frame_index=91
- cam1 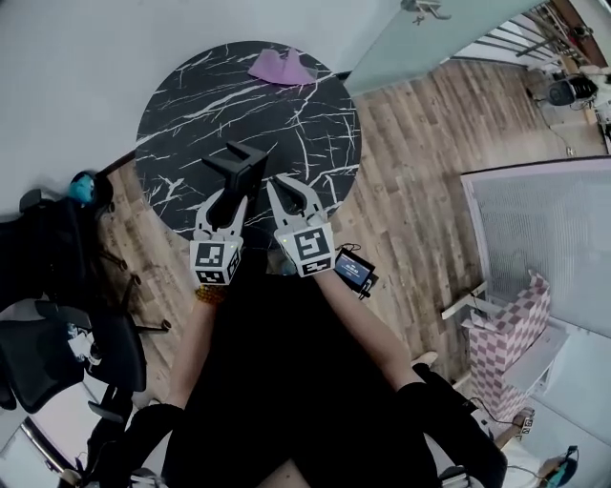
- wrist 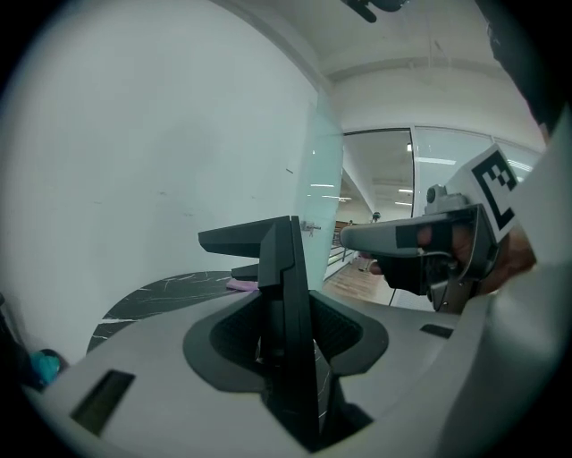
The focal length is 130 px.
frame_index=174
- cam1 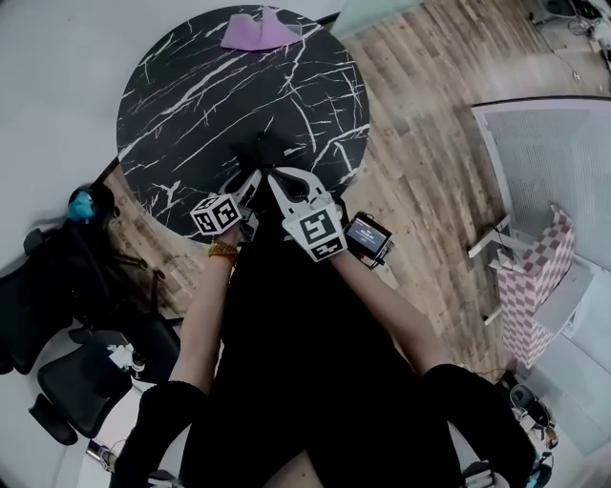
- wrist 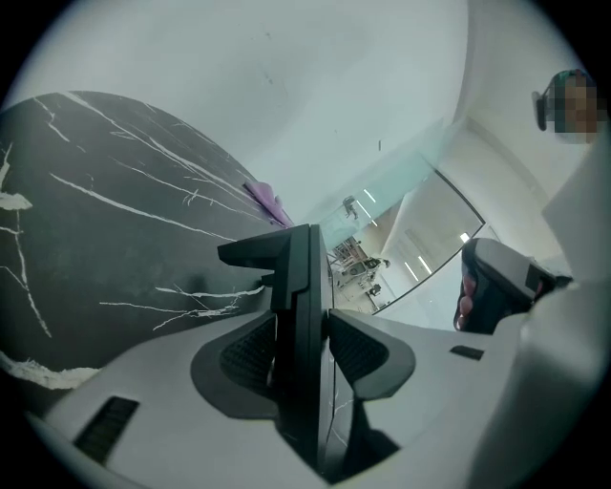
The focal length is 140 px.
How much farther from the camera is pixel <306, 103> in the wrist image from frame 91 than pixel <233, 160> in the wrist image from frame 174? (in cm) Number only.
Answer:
56.9
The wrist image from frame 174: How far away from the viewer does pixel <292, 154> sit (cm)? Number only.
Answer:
60.0
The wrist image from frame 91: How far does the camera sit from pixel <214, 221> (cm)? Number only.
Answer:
64.0
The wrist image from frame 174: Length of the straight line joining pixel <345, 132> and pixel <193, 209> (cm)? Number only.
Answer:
76.3
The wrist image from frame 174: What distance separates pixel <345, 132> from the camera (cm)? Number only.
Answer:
60.8
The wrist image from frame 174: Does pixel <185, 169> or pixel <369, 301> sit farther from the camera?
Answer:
pixel <369, 301>
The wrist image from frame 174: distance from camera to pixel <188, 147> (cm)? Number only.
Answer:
23.5
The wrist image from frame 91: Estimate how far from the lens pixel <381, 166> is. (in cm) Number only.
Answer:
226.1
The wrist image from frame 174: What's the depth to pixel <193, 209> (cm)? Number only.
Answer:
16.9
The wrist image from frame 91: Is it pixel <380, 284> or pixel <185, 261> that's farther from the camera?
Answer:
pixel <380, 284>
